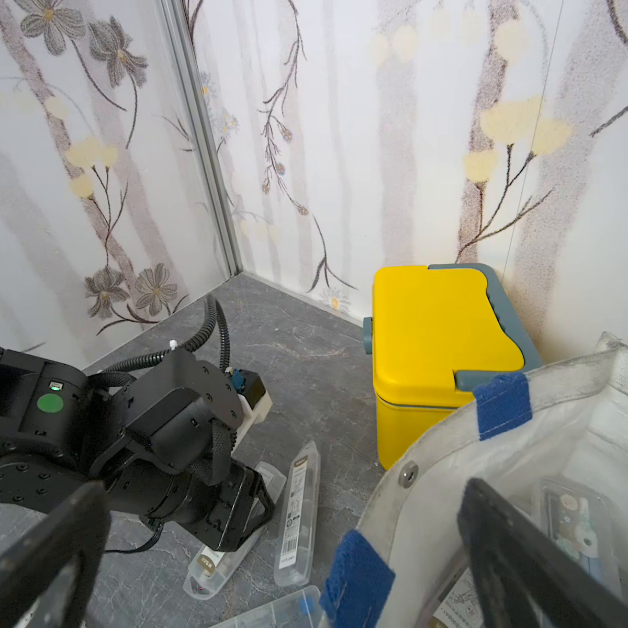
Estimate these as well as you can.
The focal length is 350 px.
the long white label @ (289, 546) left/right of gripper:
Right
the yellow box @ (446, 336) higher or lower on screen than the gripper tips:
Higher
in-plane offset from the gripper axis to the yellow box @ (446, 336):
18.4 cm right / 11.6 cm down
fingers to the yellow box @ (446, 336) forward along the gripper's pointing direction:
27.4 cm
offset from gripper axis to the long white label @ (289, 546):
1.1 cm right / 29.4 cm down
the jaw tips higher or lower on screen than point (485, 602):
Higher
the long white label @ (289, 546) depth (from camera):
37.6 cm
